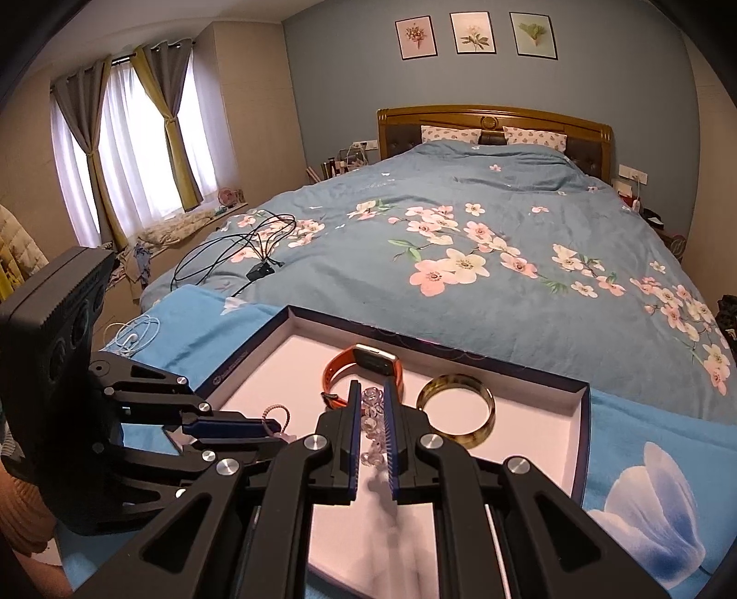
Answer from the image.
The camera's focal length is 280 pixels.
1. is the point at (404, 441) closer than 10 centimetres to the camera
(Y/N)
Y
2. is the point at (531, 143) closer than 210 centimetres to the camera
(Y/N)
Y
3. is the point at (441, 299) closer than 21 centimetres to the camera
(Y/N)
N
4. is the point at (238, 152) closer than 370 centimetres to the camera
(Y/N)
Y
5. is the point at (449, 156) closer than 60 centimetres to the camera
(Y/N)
N
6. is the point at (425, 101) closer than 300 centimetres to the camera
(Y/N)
Y
